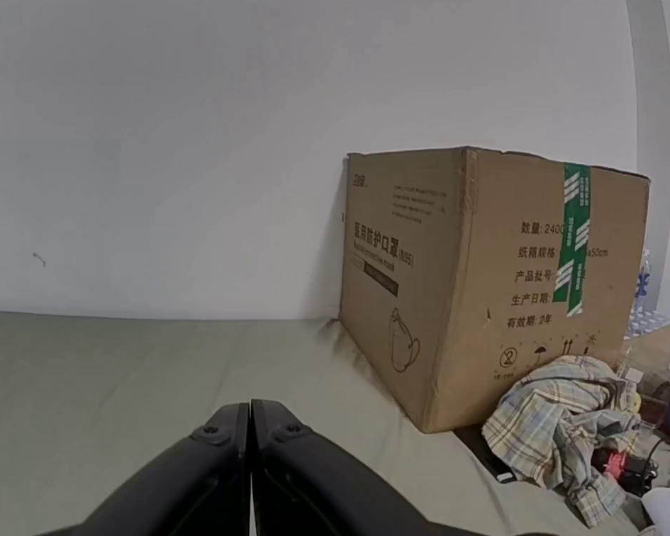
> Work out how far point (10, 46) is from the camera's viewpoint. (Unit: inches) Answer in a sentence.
The estimated depth of point (10, 46) from the camera is 31.1 in.
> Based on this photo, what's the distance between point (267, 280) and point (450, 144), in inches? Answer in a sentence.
A straight line from point (267, 280) to point (450, 144) would be 28.0 in long.
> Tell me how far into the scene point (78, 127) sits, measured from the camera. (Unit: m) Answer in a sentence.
Point (78, 127) appears at a camera distance of 0.922 m.
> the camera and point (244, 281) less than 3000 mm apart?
yep
